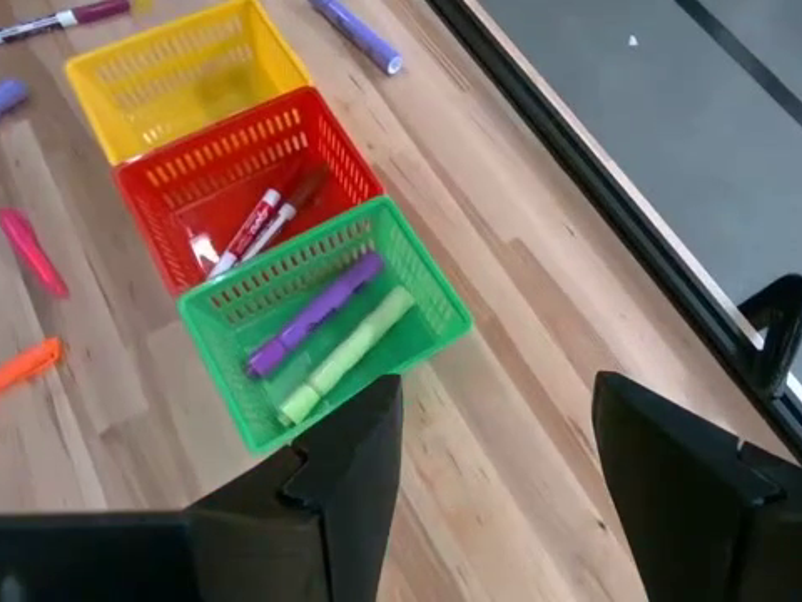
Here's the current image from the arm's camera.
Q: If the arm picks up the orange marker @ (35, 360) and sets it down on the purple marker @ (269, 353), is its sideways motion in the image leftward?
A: no
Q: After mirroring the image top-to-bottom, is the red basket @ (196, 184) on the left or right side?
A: left
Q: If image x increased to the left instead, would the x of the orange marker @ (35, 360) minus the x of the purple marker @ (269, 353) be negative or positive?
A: positive
